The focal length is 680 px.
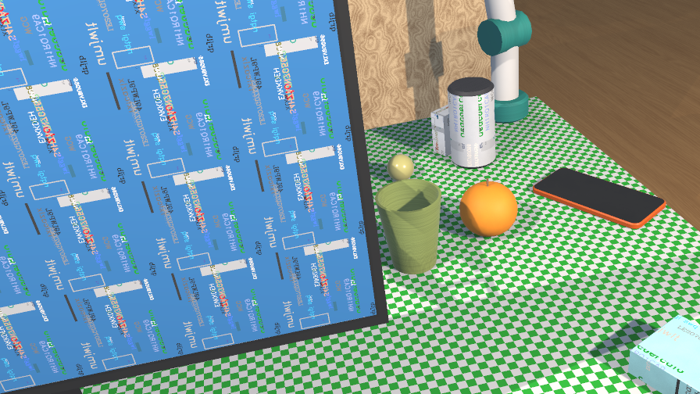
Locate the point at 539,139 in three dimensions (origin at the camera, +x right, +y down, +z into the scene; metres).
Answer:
(0.296, -0.090, 1.058)

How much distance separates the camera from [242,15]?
404mm

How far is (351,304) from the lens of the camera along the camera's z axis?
0.522 meters

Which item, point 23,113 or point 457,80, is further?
point 457,80

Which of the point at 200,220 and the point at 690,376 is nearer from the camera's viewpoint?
the point at 200,220

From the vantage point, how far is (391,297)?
77.1cm

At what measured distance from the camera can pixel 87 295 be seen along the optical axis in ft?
1.574

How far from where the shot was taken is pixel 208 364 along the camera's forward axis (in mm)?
713

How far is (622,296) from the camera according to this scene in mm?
722

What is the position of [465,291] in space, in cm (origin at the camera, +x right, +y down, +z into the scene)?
(13.0, 10.7, 76.2)

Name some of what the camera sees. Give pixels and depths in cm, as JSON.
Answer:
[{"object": "phone", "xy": [600, 198], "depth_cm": 87.8}, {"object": "cup", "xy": [411, 227], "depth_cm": 75.8}, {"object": "ball", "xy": [400, 167], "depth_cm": 97.5}, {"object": "can", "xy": [472, 122], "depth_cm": 96.2}]

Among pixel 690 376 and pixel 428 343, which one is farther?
pixel 428 343

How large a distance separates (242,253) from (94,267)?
10.2cm

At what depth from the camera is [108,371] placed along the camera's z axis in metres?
0.516

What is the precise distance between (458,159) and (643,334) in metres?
0.405

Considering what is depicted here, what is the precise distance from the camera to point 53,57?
1.305 ft

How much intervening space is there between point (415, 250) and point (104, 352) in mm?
380

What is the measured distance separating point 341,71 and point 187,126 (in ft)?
0.342
